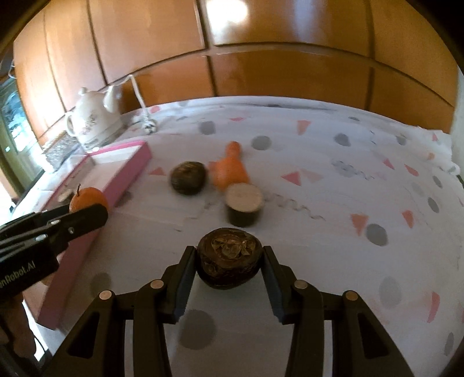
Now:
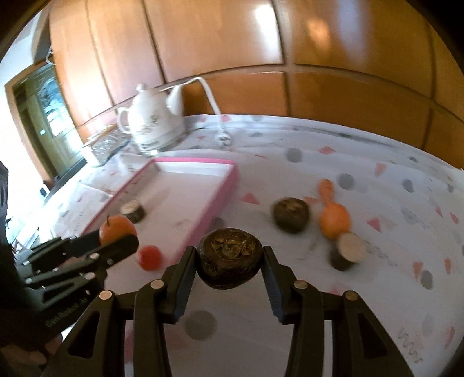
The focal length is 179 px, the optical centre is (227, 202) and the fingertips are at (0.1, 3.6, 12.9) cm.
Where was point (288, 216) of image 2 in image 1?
[181, 177]
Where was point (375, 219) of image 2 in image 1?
[293, 173]
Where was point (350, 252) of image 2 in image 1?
[241, 202]
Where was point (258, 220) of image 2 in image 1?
[159, 189]
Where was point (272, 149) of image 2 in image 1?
[188, 126]
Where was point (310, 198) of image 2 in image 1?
[216, 162]
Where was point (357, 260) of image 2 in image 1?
[252, 211]
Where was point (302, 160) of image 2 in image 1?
[216, 131]
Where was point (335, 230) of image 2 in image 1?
[225, 183]
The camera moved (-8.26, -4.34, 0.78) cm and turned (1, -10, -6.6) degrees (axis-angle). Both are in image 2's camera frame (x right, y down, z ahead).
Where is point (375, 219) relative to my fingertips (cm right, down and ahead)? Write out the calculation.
In image 1: (293, 173)
Lens distortion: too large to triangulate
Depth by eye ≈ 18.1 cm
Right of the camera ≈ 20.1 cm
Down from the camera ≈ 2.3 cm
Offset = (right, down, depth) - fingertips = (20.1, 2.3, 18.1) - (0.1, 3.6, 12.9) = (20.0, -1.3, 5.2) cm
Would closing now pinch that exact spot? no
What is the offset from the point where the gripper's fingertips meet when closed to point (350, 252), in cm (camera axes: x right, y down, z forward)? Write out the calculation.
In image 1: (241, 202)
Lens distortion: too large to triangulate
Depth by eye ≈ 14.0 cm
Right of the camera ≈ 12.0 cm
Down from the camera ≈ 4.9 cm
Offset = (right, down, depth) - fingertips = (12.0, 4.9, 14.0) - (0.1, 3.6, 12.9) = (11.9, 1.3, 1.1) cm
Would closing now pinch that exact spot? no
